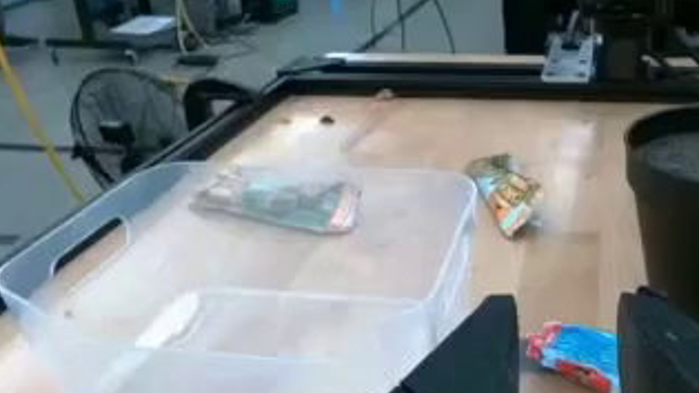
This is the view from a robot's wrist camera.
[INFO] estimated depth of the spot at pixel [598, 3]: 0.68m
[INFO] the spot at pixel [41, 185] vs the spot at pixel [160, 323] nearer: the spot at pixel [160, 323]
[INFO] distance from camera to the spot at pixel [3, 229]: 2.29m
[INFO] the spot at pixel [29, 25] depth estimate: 4.18m
